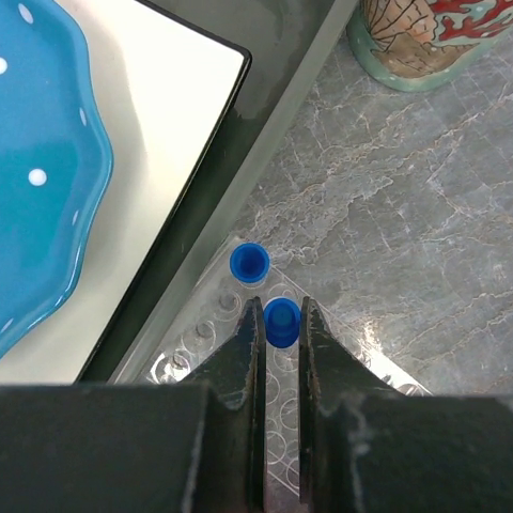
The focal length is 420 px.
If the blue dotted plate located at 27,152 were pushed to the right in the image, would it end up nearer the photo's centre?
yes
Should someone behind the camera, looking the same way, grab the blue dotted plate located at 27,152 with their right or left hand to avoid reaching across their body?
left
